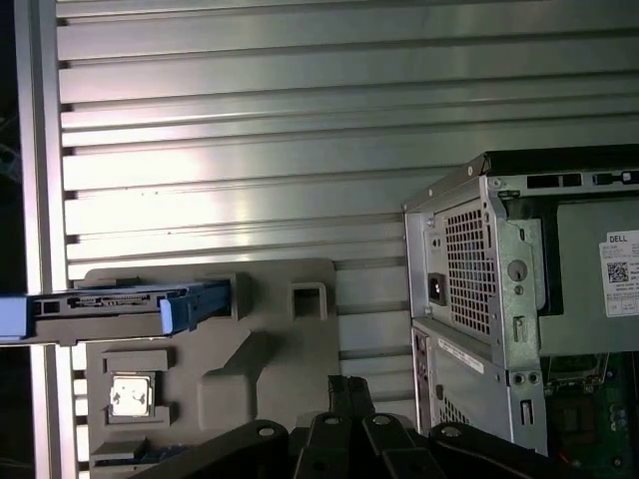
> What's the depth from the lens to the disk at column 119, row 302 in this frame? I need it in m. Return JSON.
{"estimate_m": 0.196}
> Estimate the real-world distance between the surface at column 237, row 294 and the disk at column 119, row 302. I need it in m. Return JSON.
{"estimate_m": 0.119}
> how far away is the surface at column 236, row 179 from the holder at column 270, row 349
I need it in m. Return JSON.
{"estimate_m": 0.154}
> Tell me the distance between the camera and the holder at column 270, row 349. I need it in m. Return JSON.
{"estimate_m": 0.343}
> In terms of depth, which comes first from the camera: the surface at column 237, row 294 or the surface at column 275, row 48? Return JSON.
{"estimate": "surface at column 237, row 294"}
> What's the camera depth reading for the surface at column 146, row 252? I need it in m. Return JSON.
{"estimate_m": 0.350}
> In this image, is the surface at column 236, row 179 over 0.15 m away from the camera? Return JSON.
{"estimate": true}
